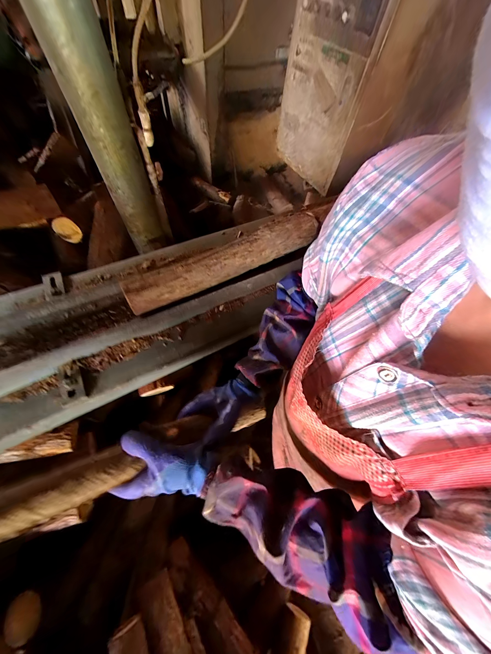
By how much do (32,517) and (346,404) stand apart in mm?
375

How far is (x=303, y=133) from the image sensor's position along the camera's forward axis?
0.920 m

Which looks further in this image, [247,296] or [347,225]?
[247,296]

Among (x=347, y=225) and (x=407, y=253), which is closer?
(x=407, y=253)

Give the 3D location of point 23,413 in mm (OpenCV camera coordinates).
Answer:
(-405, 159, 419)

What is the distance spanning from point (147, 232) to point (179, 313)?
813 millimetres

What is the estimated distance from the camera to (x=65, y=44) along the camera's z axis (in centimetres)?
60.3

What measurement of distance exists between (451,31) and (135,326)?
4.045 ft

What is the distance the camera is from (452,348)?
0.159m

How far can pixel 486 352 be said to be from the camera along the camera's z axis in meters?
0.144

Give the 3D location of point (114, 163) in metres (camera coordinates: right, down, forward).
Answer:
(-0.496, -0.623, 0.872)

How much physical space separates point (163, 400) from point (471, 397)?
3.745ft

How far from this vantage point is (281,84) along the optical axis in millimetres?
1681

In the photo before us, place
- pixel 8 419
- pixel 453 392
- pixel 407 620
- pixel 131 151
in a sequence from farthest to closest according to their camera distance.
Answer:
pixel 131 151, pixel 8 419, pixel 407 620, pixel 453 392

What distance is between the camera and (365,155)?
90.8 centimetres

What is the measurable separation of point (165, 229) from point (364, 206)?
1.161m

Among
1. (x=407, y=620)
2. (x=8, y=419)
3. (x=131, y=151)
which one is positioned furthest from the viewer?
(x=131, y=151)

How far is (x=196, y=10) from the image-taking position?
4.739 feet

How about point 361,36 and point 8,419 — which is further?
point 361,36

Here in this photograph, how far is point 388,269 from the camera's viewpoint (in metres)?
0.153

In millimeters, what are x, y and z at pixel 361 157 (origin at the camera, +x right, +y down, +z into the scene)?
(462, -672, 910)

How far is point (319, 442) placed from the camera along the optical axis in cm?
26.8

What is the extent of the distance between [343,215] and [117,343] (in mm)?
477
